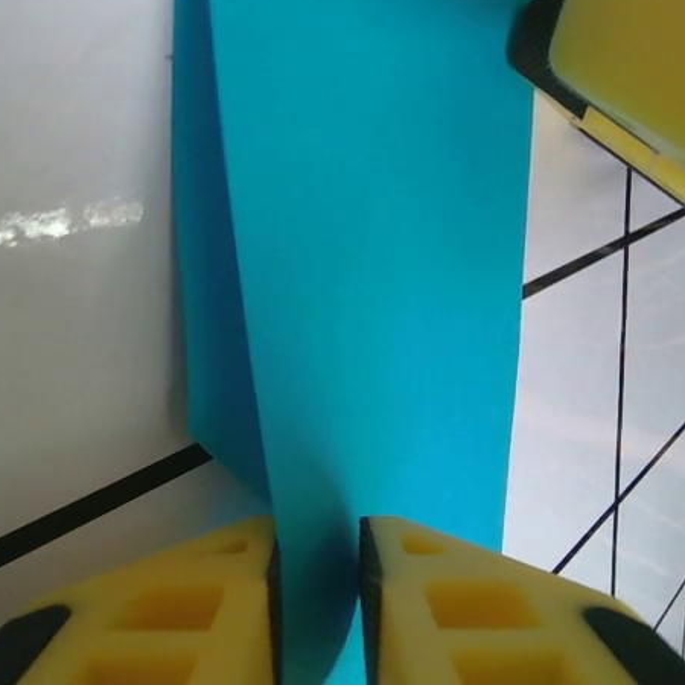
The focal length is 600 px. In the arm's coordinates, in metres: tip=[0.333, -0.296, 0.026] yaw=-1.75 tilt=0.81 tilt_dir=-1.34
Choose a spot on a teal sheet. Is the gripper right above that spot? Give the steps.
Teal sheet: pixel (353, 110)
Spot straight below the gripper: (317, 536)
Gap right in the picture ~ 0.017 m
Gap up in the picture ~ 0.068 m
Picture right, in the arm's axes = (cos(yaw), sin(yaw)) = (cos(-1.75), sin(-1.75)) = (-0.178, -0.984)
Picture up, in the arm's axes = (-sin(yaw), cos(yaw)) = (0.984, -0.178)
Move = gap right * picture right + gap up * picture up = 0.017 * (-0.178, -0.984) + 0.068 * (0.984, -0.178) = (0.064, -0.029) m
Target = tip + move = (0.333, -0.296) + (0.064, -0.029) = (0.397, -0.325) m
Distance to move = sqrt(0.064**2 + (-0.029)**2) = 0.070 m
Lined up (within 0.02 m)? 0.070 >= 0.02, so no
